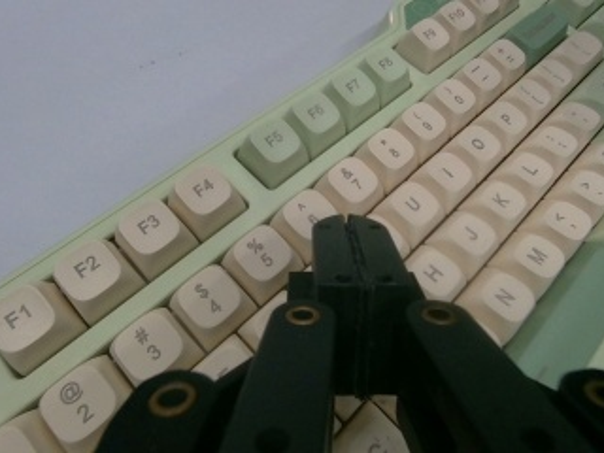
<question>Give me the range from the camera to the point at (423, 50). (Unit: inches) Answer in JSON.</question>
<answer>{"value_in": 6.5}</answer>
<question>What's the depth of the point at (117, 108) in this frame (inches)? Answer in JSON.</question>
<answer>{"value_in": 7.4}</answer>
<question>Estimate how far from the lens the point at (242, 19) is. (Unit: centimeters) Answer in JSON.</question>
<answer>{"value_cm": 22.8}</answer>
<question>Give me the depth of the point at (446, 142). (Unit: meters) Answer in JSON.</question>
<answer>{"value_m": 0.151}</answer>
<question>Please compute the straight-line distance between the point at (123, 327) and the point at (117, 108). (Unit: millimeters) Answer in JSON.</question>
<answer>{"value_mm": 121}</answer>
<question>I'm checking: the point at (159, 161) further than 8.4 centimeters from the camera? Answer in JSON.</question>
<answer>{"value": true}</answer>
